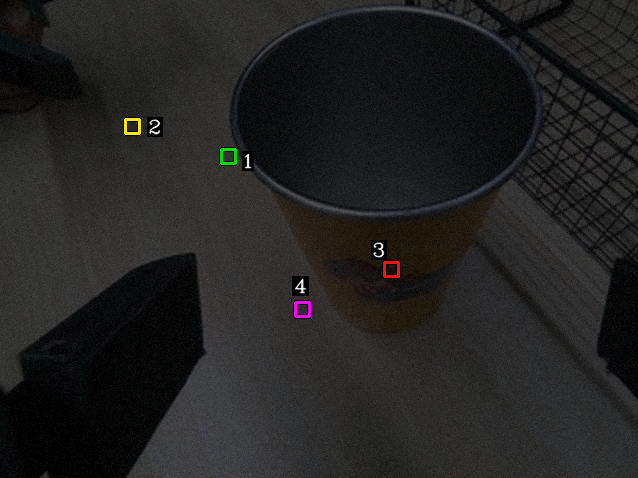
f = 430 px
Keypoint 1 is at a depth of 27.0 cm.
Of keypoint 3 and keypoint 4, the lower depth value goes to keypoint 3.
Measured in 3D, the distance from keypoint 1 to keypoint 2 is 7.4 cm.
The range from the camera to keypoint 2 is 29.4 cm.
